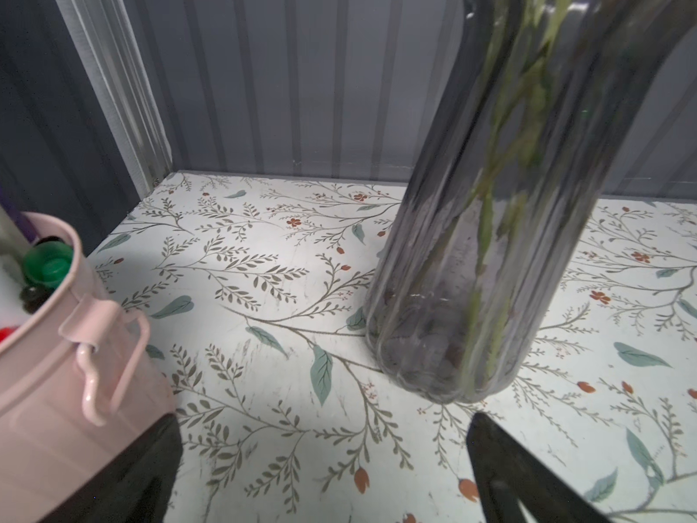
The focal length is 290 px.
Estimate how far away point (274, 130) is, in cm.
38.7
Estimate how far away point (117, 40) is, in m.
0.33
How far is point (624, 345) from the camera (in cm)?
21.9
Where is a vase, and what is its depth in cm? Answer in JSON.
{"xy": [556, 66], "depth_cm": 8.4}
